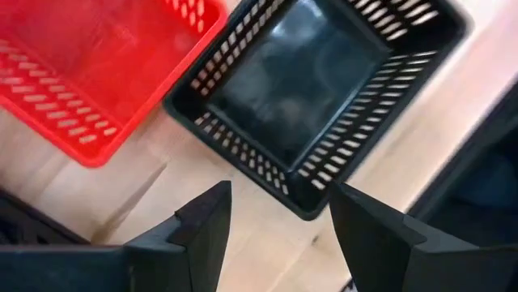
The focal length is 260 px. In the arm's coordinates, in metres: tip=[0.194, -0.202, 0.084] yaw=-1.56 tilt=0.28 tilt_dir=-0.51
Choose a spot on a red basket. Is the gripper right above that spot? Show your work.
Red basket: pixel (98, 55)
Where the gripper would land: (256, 158)
Gap right in the image ≈ -0.117 m
Gap up in the image ≈ 0.079 m
Image right, in the arm's axes = (cos(yaw), sin(yaw)) = (cos(-1.56), sin(-1.56)) = (0.011, -1.000)
Image up, in the arm's axes = (-sin(yaw), cos(yaw)) = (1.000, 0.011)
Move = gap right * image right + gap up * image up = -0.117 * (0.011, -1.000) + 0.079 * (1.000, 0.011) = (0.078, 0.118) m
Goal = tip + move = (0.194, -0.202) + (0.078, 0.118) = (0.272, -0.084) m
Length of the move = sqrt(0.078^2 + 0.118^2) = 0.141 m
Lined up (within 0.02 m)? 0.141 >= 0.02, so no
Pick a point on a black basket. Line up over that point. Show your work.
Black basket: pixel (301, 83)
Where the gripper would land: (256, 158)
Gap right in the image ≈ 0.038 m
Gap up in the image ≈ 0.060 m
Image right, in the arm's axes = (cos(yaw), sin(yaw)) = (cos(-1.56), sin(-1.56)) = (0.011, -1.000)
Image up, in the arm's axes = (-sin(yaw), cos(yaw)) = (1.000, 0.011)
Move = gap right * image right + gap up * image up = 0.038 * (0.011, -1.000) + 0.060 * (1.000, 0.011) = (0.060, -0.037) m
Goal = tip + move = (0.194, -0.202) + (0.060, -0.037) = (0.254, -0.239) m
Length of the move = sqrt(0.060^2 + (-0.037)^2) = 0.070 m
Lined up before the move (within 0.02 m)? 0.070 >= 0.02, so no
